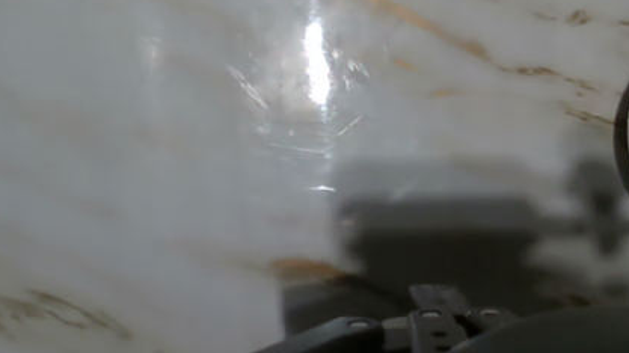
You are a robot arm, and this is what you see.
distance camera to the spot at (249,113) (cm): 34.3
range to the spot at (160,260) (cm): 34.9
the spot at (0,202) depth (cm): 34.8
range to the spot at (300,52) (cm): 34.1
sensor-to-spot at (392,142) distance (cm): 34.3
